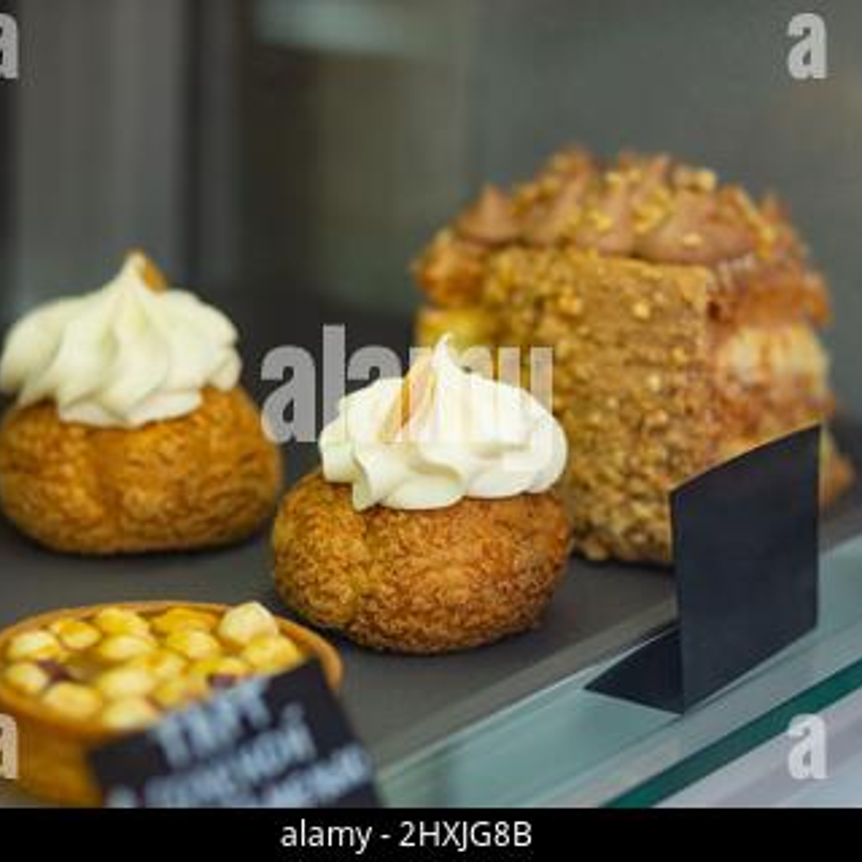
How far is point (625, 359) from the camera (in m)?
0.664
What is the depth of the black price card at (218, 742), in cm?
48.6
